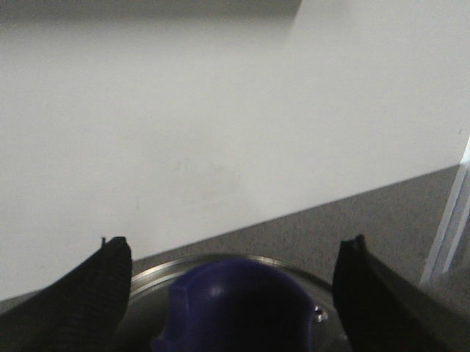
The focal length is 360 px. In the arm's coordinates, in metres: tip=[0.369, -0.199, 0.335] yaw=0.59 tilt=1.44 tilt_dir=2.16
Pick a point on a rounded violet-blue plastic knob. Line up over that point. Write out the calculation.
Rounded violet-blue plastic knob: at (232, 304)
Where the gripper would land: (230, 339)
Error right in the picture ~ 0.000 m
Error up in the picture ~ 0.013 m
Picture right, in the arm's axes = (cos(yaw), sin(yaw)) = (cos(0.59), sin(0.59)) = (0.831, 0.556)
Picture up, in the arm's axes = (-sin(yaw), cos(yaw)) = (-0.556, 0.831)
Move = error right * picture right + error up * picture up = 0.000 * (0.831, 0.556) + 0.013 * (-0.556, 0.831) = (-0.007, 0.011) m
Target = tip + move = (0.369, -0.199) + (-0.007, 0.011) = (0.362, -0.188) m
Length of the move = sqrt((-0.007)**2 + 0.011**2) = 0.013 m
Lined up before the move (within 0.02 m)? 0.013 < 0.02, so yes
